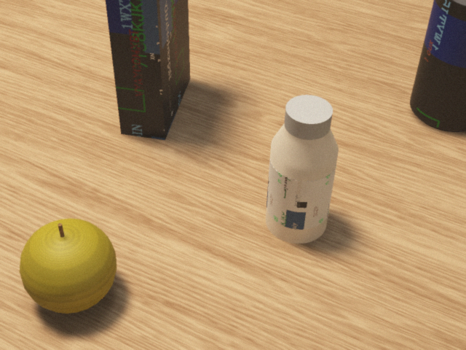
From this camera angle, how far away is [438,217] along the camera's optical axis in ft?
1.70

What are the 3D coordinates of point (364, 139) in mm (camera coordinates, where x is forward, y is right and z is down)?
(582, 110, -30)

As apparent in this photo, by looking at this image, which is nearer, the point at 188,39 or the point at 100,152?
the point at 100,152

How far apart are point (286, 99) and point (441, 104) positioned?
0.438ft

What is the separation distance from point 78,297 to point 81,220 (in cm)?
5.0

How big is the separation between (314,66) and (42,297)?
0.35 m

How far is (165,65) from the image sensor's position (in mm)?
540

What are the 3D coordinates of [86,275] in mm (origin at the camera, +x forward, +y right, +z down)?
(418, -88, 60)

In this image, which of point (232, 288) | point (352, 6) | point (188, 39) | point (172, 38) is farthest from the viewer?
point (352, 6)

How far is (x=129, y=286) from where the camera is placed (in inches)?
18.34

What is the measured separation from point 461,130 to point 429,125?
0.085ft

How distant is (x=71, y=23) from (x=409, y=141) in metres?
0.36

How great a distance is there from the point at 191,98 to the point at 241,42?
103mm

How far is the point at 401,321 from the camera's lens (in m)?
0.45

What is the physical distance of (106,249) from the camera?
432 mm

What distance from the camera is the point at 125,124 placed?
57.2 cm

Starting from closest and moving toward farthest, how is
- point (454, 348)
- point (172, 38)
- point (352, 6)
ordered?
1. point (454, 348)
2. point (172, 38)
3. point (352, 6)

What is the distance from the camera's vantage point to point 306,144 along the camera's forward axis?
0.44 m

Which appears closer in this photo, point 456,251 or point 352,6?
point 456,251

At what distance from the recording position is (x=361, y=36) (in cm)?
70.1

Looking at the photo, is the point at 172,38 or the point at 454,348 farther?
the point at 172,38

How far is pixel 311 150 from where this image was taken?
443 mm

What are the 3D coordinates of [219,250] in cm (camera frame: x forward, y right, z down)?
(49.0, -0.9, 5.3)
